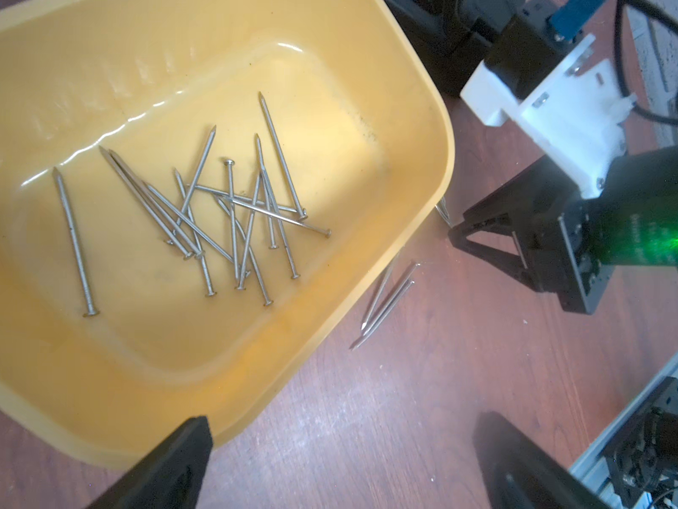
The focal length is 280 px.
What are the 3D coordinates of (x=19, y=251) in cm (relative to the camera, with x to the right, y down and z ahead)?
(-16.0, -0.2, 14.6)

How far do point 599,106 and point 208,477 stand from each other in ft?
0.972

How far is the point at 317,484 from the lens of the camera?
0.193 m

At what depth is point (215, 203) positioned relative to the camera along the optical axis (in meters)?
0.185

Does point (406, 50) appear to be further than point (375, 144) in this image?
No

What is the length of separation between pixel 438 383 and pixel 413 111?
204mm

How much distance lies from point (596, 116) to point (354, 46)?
151 mm

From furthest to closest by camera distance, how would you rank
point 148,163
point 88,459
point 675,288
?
1. point 675,288
2. point 148,163
3. point 88,459

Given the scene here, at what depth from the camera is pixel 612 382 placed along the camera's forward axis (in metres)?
0.345

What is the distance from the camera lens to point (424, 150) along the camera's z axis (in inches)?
7.77

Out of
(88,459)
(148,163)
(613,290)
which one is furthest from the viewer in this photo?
(613,290)

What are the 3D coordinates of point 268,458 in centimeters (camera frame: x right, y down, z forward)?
(-4.5, 12.3, 18.2)

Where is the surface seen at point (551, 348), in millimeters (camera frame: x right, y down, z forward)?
(233, 96, 304)

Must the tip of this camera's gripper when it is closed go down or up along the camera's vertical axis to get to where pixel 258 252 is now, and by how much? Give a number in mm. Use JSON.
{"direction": "up", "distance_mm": 54}

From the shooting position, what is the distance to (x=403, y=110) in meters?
0.202

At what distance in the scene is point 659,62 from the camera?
0.466m

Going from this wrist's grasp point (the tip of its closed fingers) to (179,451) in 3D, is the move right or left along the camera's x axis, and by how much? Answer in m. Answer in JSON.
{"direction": "left", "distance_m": 0.045}

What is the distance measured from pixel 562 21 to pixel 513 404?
0.286 metres

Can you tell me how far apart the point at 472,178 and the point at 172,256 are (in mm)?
267

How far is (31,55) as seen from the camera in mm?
121

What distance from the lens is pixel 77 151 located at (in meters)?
0.160

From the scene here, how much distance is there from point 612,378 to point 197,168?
1.648ft

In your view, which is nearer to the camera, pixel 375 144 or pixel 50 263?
pixel 50 263

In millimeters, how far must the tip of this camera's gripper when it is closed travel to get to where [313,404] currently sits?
115

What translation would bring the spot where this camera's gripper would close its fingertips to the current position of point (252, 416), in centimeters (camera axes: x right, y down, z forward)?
(-3.9, 1.1, 2.5)

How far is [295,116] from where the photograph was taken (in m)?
0.214

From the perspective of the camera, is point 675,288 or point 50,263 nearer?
point 50,263
